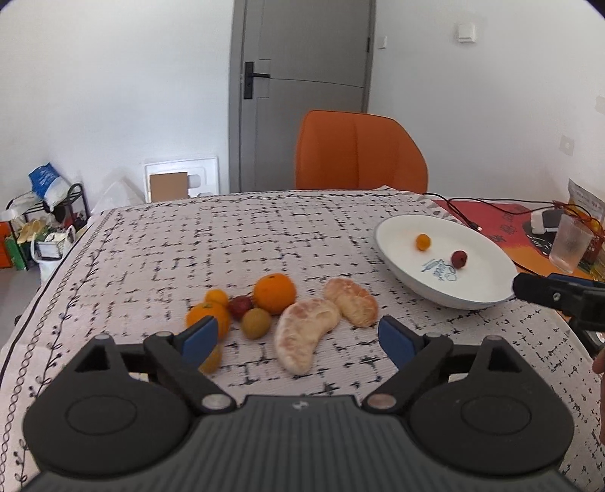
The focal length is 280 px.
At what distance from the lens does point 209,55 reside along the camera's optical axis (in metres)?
1.261

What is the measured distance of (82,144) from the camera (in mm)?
1277

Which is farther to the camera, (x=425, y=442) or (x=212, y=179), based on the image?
(x=212, y=179)

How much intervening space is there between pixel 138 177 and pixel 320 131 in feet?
4.304

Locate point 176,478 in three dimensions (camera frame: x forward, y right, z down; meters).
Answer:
(0.034, -0.022, 0.040)

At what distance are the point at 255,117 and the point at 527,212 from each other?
1.478 meters

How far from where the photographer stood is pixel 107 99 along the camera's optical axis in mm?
1199

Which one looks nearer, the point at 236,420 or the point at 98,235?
the point at 236,420

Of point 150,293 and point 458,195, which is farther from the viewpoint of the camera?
point 458,195

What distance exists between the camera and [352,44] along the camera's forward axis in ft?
4.618

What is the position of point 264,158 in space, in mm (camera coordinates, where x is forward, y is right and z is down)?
(1680, -222, -582)

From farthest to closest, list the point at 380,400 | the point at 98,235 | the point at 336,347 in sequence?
1. the point at 98,235
2. the point at 336,347
3. the point at 380,400

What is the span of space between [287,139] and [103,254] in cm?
151.5

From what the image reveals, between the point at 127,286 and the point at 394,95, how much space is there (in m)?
1.615

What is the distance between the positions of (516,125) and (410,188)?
489 mm

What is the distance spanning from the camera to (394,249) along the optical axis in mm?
363

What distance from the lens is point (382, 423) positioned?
51 mm

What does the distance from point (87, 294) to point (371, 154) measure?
857mm

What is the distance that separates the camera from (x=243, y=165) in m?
1.669

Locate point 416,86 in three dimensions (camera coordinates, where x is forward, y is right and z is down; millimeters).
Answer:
(1173, 599, -848)

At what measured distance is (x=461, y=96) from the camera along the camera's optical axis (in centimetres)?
91.3

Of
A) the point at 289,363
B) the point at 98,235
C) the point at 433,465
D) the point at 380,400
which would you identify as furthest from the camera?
the point at 98,235

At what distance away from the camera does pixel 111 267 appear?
0.311 meters
